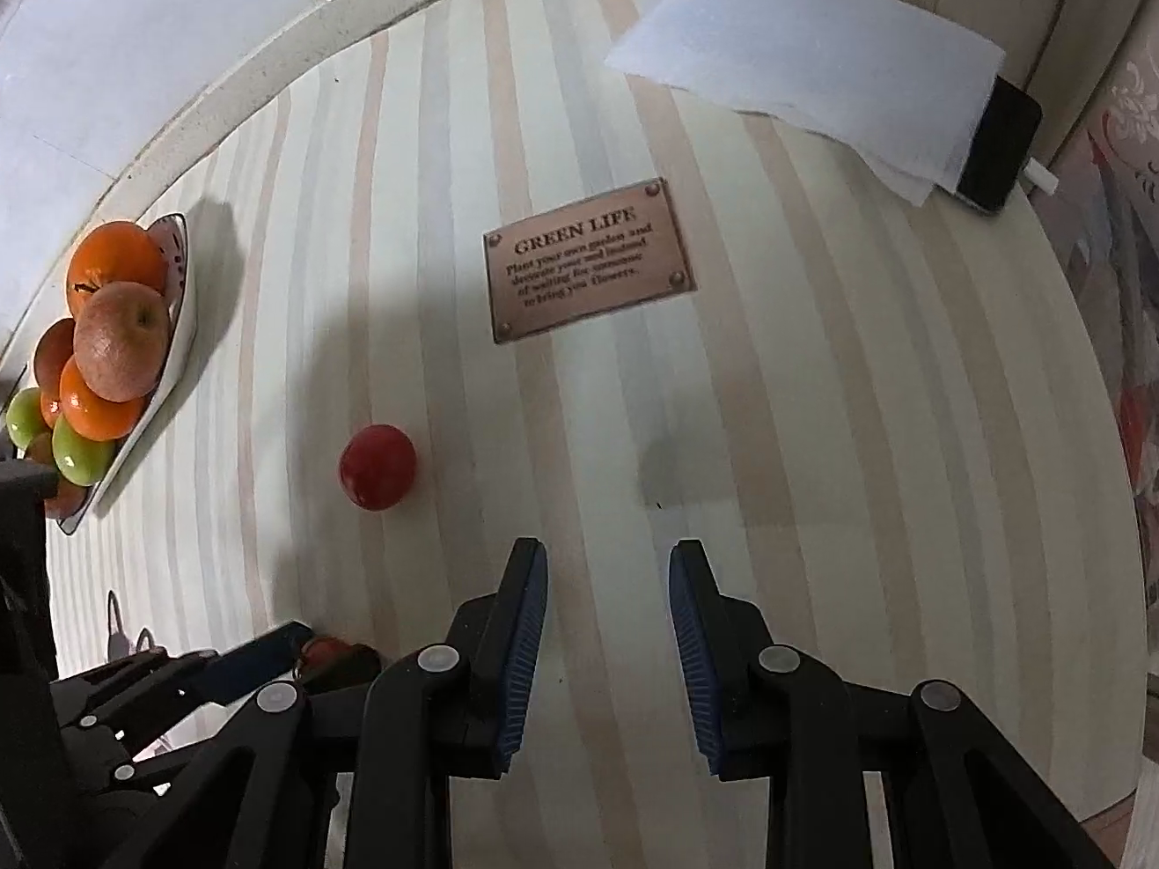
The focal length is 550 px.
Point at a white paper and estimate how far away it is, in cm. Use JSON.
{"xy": [753, 31], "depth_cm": 17.5}
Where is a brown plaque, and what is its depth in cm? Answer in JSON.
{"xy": [612, 249], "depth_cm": 18.7}
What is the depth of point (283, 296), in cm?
23.4
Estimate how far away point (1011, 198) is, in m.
0.149
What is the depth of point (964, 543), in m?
0.138
